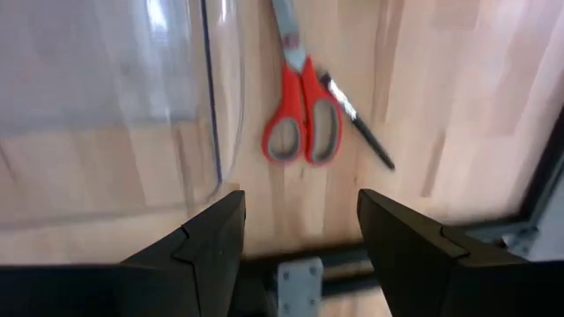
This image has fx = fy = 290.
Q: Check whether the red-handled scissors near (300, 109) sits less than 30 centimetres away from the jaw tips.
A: yes
